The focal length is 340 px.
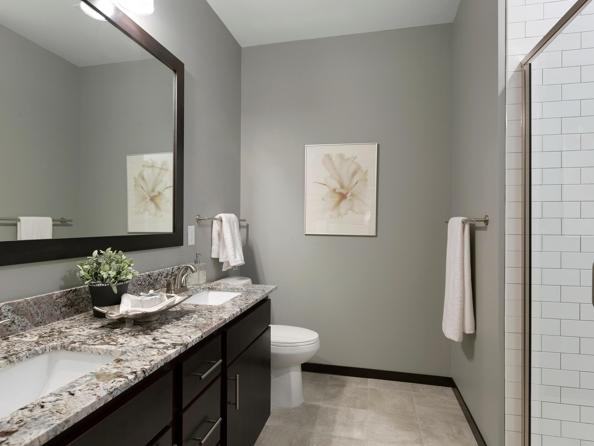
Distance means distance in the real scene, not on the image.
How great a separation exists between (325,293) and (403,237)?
73 centimetres

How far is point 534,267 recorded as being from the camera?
1462 millimetres

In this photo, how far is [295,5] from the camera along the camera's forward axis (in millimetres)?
2228

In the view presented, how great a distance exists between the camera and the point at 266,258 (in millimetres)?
2741

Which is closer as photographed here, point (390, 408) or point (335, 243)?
point (390, 408)

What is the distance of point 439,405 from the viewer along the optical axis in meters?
2.19

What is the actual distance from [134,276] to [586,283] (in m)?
1.78

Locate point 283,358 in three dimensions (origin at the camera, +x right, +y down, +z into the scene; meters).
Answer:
(-0.08, 0.82, 2.03)

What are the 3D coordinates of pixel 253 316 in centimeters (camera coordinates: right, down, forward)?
(-21, 44, 158)

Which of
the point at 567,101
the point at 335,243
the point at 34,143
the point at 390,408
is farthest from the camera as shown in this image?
the point at 335,243

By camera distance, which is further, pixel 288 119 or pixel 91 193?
pixel 288 119

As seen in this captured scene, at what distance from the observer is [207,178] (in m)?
2.21

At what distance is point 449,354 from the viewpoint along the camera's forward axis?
95.8 inches

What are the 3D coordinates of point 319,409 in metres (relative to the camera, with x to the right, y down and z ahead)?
(0.14, 1.17, 2.12)

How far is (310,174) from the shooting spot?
2.62m

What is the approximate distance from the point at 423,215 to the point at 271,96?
151 centimetres

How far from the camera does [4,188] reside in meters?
1.00

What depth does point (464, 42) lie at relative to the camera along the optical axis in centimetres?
207

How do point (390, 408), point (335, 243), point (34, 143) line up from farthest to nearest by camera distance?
point (335, 243) > point (390, 408) > point (34, 143)

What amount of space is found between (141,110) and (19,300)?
967mm

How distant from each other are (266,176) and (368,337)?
1.49m

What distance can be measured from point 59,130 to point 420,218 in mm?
2174

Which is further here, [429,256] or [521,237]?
[429,256]
